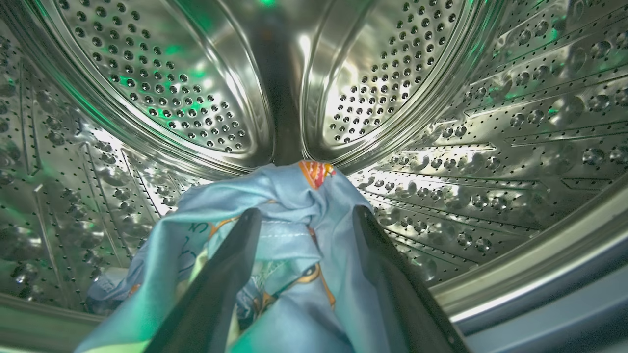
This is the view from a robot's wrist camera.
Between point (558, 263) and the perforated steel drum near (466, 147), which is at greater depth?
the perforated steel drum near (466, 147)
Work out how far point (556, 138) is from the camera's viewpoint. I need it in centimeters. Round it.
19 cm
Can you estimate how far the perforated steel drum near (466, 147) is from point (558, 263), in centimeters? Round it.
16 cm
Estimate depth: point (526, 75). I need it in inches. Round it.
9 in
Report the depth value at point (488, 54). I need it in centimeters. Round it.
24 cm
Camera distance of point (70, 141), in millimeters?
211 mm
